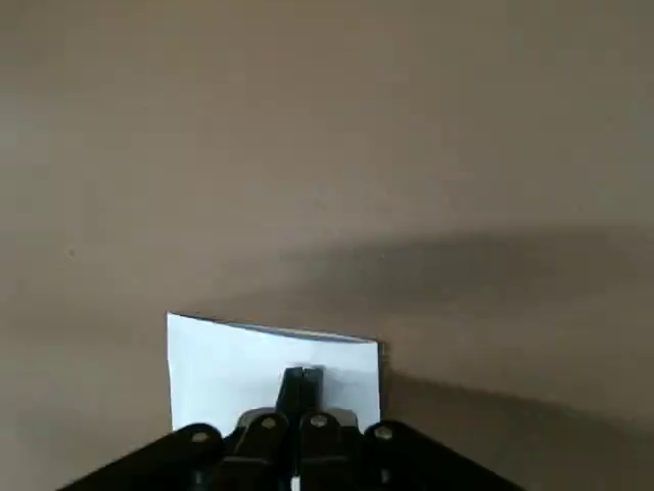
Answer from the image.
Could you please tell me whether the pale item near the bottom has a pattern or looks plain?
It looks plain white, with no visible pattern.
Depth ordering question: the sheet @ (225, 368) in front of the spot at (162, 121) relative to the camera?
Yes
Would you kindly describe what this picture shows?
A black gripper reaches in from the bottom edge over a white, paper-like piece lying on a plain brownish surface, with soft shadows to the right.
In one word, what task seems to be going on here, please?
Folding
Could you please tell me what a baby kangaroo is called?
A joey
